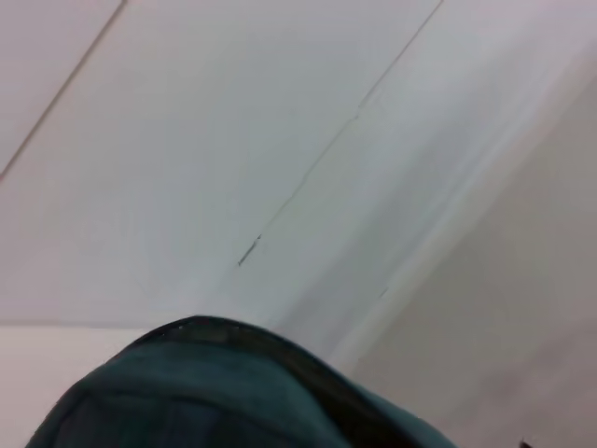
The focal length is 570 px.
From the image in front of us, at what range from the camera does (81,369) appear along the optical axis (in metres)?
0.505

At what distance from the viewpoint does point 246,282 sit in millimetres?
787

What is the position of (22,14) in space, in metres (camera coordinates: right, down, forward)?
(-0.152, -0.120, 0.324)

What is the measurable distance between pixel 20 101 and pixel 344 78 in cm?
34.4

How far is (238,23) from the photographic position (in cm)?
44.6

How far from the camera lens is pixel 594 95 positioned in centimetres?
146.9

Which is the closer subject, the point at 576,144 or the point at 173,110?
the point at 173,110

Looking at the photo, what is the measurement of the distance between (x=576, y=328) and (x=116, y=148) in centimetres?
137.0

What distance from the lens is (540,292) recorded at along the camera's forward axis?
1491mm

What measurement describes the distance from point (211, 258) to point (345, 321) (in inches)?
25.79

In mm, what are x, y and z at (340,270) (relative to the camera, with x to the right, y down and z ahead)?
(88, 79, 1031)

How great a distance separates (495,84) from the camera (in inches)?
36.68

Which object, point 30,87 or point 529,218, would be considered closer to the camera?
point 30,87

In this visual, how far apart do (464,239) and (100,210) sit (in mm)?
1229

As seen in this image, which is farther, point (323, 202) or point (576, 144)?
point (576, 144)

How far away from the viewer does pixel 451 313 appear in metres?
1.544

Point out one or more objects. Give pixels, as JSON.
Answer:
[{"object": "bag", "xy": [215, 393]}]

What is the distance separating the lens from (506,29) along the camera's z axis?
0.809 m
